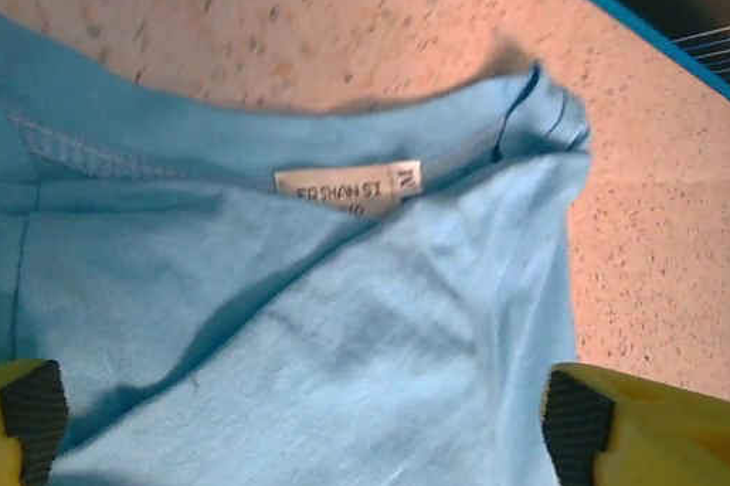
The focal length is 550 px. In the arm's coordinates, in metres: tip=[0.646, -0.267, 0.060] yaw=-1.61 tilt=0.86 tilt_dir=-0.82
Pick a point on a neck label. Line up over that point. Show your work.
Neck label: at (347, 190)
Spot straight below the gripper: (189, 352)
Gap right in the picture ≈ 0.046 m
Gap up in the picture ≈ 0.040 m
Picture right, in the arm's axes = (cos(yaw), sin(yaw)) = (cos(-1.61), sin(-1.61)) = (-0.039, -0.999)
Picture up, in the arm's axes = (-sin(yaw), cos(yaw)) = (0.999, -0.039)
Move = gap right * picture right + gap up * picture up = 0.046 * (-0.039, -0.999) + 0.040 * (0.999, -0.039) = (0.038, -0.048) m
New position = tip + move = (0.646, -0.267) + (0.038, -0.048) = (0.684, -0.315) m
Length of the move = sqrt(0.038^2 + (-0.048)^2) = 0.061 m
Lined up before moving (within 0.02 m)? 0.061 >= 0.02, so no
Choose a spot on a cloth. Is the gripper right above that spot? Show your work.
Cloth: at (333, 345)
Spot straight below the gripper: (189, 352)
Gap right in the picture ≈ 0.042 m
Gap up in the picture ≈ -0.002 m
Picture right, in the arm's axes = (cos(yaw), sin(yaw)) = (cos(-1.61), sin(-1.61)) = (-0.039, -0.999)
Picture up, in the arm's axes = (-sin(yaw), cos(yaw)) = (0.999, -0.039)
Move = gap right * picture right + gap up * picture up = 0.042 * (-0.039, -0.999) + (-0.002) * (0.999, -0.039) = (-0.004, -0.042) m
New position = tip + move = (0.646, -0.267) + (-0.004, -0.042) = (0.642, -0.309) m
Length of the move = sqrt((-0.004)^2 + (-0.042)^2) = 0.042 m
Lined up (within 0.02 m)? 0.042 >= 0.02, so no
